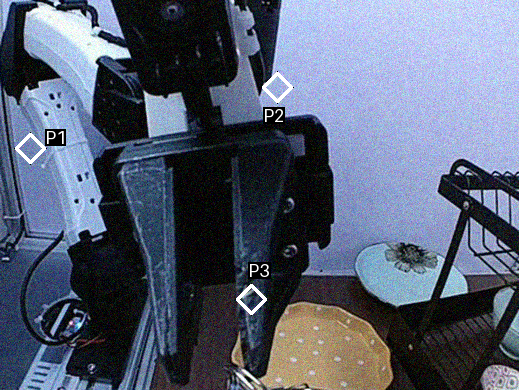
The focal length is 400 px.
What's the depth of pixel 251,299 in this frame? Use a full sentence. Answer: The estimated depth of pixel 251,299 from the camera is 10.6 cm.
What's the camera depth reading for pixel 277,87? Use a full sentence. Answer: The distance from the camera to pixel 277,87 is 58.7 cm.
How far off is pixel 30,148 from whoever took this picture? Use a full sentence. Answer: Along the camera's viewing axis, pixel 30,148 is 59.8 cm out.
